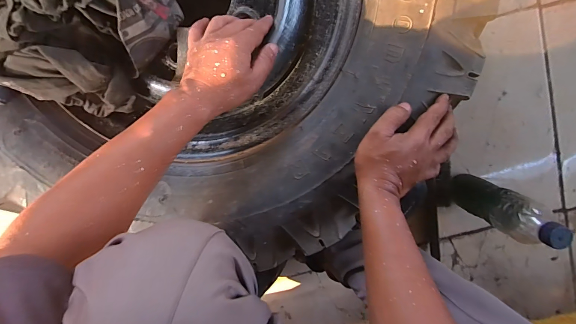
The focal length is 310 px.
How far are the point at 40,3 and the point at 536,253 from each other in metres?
0.907

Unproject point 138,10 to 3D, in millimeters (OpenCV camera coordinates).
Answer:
(-170, -174, 351)

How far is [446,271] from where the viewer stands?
1.378 feet

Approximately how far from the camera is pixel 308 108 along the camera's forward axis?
16.13 inches

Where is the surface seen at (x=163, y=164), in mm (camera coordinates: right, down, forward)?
(-125, 2, 313)

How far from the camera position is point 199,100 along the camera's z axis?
320 mm

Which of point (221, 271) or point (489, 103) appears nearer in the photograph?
point (221, 271)

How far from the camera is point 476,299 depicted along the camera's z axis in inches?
15.20

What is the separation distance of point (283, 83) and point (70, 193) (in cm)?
29.5

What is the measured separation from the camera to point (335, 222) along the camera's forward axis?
0.427 meters

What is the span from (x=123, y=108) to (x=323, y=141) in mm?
268

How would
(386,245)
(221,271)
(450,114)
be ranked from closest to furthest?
(221,271), (386,245), (450,114)

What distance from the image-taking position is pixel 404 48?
36.6 cm

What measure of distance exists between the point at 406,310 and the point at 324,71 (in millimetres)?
291

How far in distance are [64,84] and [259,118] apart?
0.776 feet

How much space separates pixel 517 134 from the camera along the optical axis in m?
0.590

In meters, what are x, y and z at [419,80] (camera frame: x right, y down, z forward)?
(0.160, -0.099, 0.370)

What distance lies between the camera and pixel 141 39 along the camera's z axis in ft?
1.201

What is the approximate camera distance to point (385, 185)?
1.162 feet

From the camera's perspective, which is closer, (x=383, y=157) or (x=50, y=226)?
(x=50, y=226)

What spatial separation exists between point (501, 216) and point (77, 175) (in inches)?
21.46

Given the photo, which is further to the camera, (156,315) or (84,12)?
(84,12)

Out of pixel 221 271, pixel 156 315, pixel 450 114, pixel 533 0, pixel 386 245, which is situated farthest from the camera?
pixel 533 0
